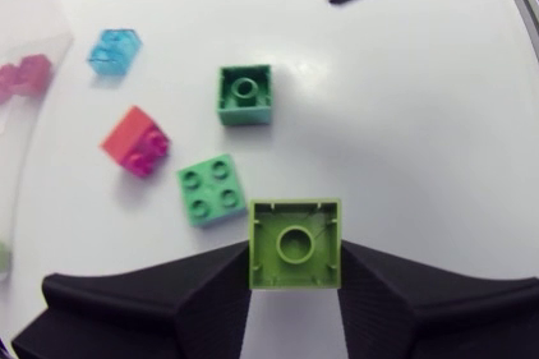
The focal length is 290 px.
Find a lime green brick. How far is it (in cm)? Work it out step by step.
Location: (295, 243)
Edges: (295, 201), (295, 288)
Span in pixels = 288 − 201 = 87 px
Physical span ≈ 3.0 cm
Distance = focal length × physical span / span in pixels = 290 × 3.0 / 87 = 10.0 cm
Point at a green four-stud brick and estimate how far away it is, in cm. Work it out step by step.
Location: (212, 190)
Edges: (201, 163), (220, 220)
Span in pixels = √((220 − 201)² + (220 − 163)²) = 60 px
Physical span ≈ 3.2 cm
Distance = focal length × physical span / span in pixels = 290 × 3.2 / 60 = 15.5 cm
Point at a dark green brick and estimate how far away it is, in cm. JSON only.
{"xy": [243, 96], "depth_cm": 16.1}
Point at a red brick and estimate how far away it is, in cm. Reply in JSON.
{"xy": [134, 141], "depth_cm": 13.8}
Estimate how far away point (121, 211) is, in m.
0.157
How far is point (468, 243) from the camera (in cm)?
16.9
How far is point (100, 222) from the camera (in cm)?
15.3
